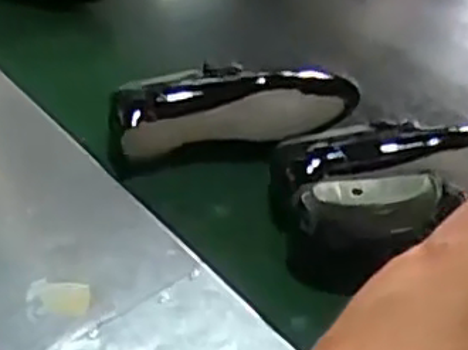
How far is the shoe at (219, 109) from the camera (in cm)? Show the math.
Edge pixels: (108, 125), (357, 86)
Physical size parallel to the image plane ≈ 27.3 cm
Apparent size = sqrt((357 - 108)^2 + (125 - 86)^2) = 252 px
Focal length ≈ 840 px
Depth = focal length * physical size / apparent size = 840 * 27.3 / 252 = 91.0 cm
